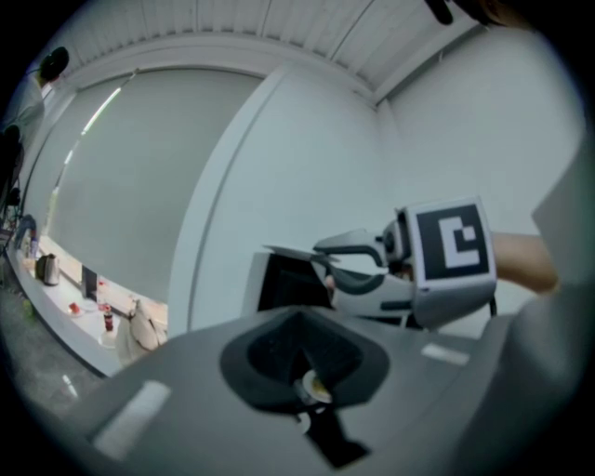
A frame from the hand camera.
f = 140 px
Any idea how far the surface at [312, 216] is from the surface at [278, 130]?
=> 567 mm
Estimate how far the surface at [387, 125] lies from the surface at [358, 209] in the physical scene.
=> 916 mm
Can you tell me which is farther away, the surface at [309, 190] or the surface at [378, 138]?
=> the surface at [378, 138]
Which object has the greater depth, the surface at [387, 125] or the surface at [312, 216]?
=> the surface at [387, 125]
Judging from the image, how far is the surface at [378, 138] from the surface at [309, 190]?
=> 1002 mm
